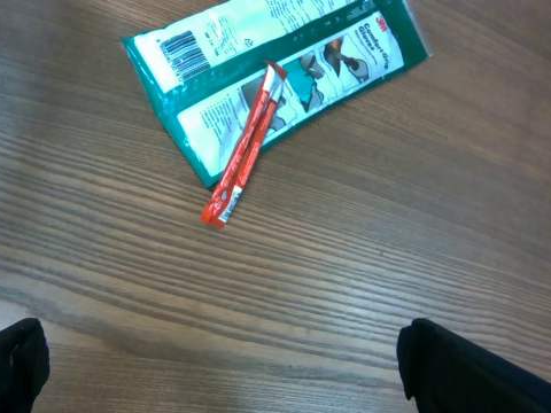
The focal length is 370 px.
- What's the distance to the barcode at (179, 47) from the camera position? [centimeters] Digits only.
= 31.1
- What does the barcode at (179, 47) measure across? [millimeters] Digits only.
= 28
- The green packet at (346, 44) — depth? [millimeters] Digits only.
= 360
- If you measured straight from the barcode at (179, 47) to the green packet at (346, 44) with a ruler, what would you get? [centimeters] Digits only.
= 16.5
